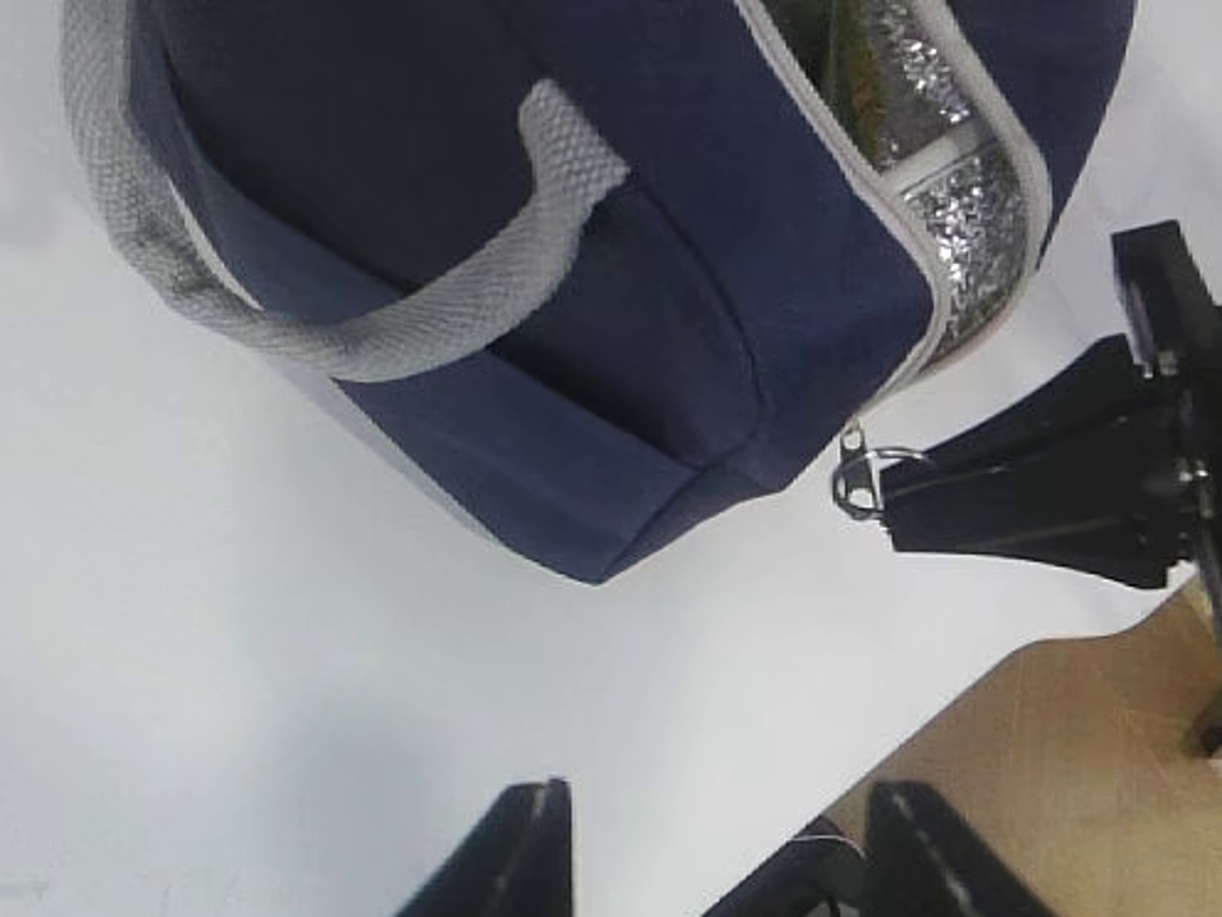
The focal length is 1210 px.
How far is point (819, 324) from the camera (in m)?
0.215
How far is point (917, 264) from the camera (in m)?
0.231
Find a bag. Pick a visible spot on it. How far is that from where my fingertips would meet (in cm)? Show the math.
Where the fingertips would meet: pixel (722, 870), depth ≈ 12.0 cm
Bag: pixel (609, 252), depth ≈ 20.4 cm
Forward = object depth − fingertip depth = 20.4 − 12.0 = 8.4 cm
Right of the fingertips ≈ -1.7 cm
Down from the fingertips ≈ -8.2 cm
Straight-line distance = √(forward² + right² + down²) = √(8.4² + (-1.7)² + (-8.2)²) = 11.9 cm
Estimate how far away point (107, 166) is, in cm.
23.0
